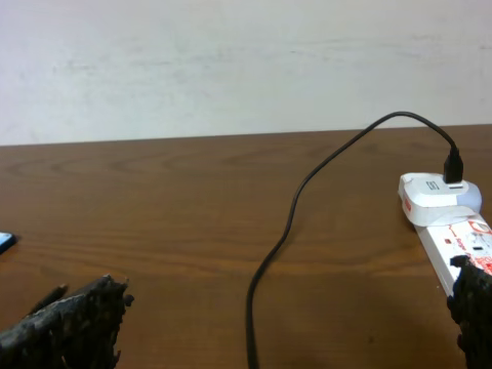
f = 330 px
jaw tip to the white adapter at (441,205) distance: 11 in.
